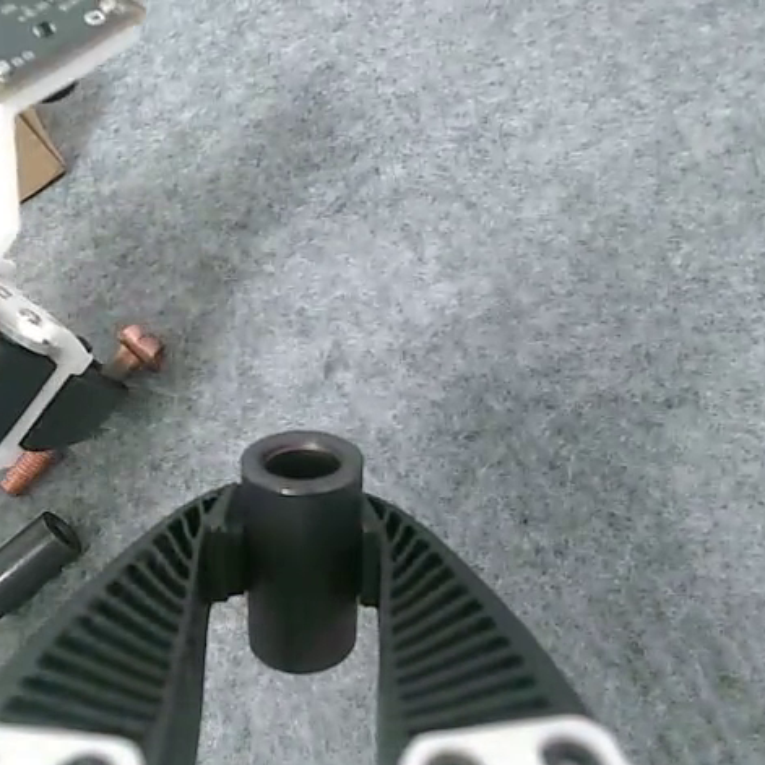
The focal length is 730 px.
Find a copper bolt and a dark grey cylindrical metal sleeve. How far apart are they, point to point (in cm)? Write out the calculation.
Copper bolt: at (30, 475), depth ~ 25.4 cm
Dark grey cylindrical metal sleeve: at (12, 575), depth ~ 23.2 cm
Offset in the image plane ~ 3.0 cm
Depth offset = 25.4 - 23.2 = 2.2 cm
Distance = sqrt(offset in the image plane**2 + depth offset**2) = sqrt(3.0**2 + 2.2**2) = 3.7 cm
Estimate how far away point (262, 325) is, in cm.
26.8
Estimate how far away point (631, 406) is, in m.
0.23
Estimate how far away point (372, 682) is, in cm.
21.1
